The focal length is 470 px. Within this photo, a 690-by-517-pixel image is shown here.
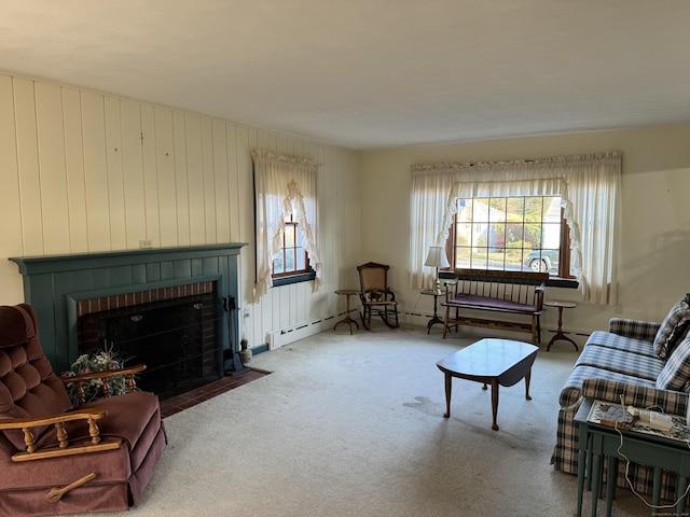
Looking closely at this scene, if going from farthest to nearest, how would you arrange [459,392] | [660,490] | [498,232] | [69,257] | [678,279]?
[498,232] > [678,279] > [459,392] > [69,257] > [660,490]

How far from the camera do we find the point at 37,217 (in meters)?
3.39

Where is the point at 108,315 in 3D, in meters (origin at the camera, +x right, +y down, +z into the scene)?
(-1.87, 0.45, 3.75)

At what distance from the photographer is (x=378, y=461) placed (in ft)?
10.00

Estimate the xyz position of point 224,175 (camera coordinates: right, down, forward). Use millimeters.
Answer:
(-1236, -859, 4863)

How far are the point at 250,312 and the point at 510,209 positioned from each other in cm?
354

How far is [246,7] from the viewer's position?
2.18m

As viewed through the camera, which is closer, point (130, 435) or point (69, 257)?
point (130, 435)

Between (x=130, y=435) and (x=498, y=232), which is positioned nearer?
(x=130, y=435)

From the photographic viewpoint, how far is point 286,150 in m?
5.66

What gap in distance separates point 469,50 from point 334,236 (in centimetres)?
405

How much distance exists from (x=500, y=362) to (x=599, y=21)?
241 cm

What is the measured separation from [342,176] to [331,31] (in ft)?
13.9

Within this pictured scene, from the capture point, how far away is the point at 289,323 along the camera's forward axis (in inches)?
231

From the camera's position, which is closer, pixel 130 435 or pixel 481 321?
pixel 130 435

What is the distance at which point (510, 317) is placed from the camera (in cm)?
612

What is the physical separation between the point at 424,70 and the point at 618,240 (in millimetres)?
3595

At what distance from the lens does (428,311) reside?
22.1ft

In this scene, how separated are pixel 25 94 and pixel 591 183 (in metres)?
5.51

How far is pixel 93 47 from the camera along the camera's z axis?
2.71 metres

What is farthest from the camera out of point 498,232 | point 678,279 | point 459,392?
point 498,232

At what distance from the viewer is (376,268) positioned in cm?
686

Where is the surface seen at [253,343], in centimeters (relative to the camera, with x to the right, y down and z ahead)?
(-103, 96, 535)
